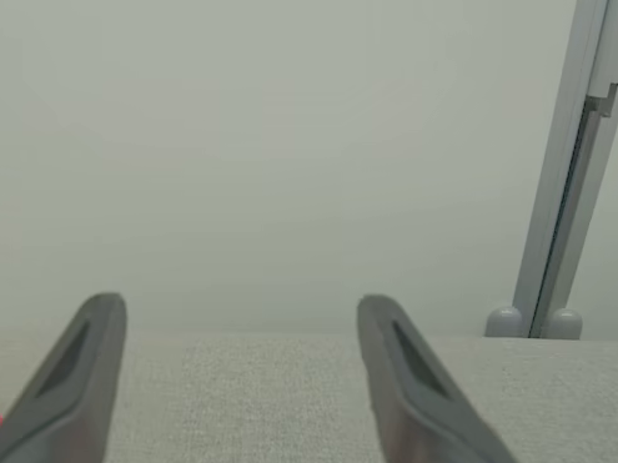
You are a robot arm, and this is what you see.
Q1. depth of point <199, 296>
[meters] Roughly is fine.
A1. About 0.72 m.

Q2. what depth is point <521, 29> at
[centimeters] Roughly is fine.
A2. Looks like 62 cm.

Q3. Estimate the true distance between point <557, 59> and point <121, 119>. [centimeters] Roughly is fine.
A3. ~45 cm

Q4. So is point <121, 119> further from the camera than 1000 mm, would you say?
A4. No

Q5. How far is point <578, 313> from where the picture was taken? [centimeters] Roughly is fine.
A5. The camera is 74 cm from point <578, 313>.

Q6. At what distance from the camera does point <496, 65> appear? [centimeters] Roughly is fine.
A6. Roughly 63 cm from the viewpoint.

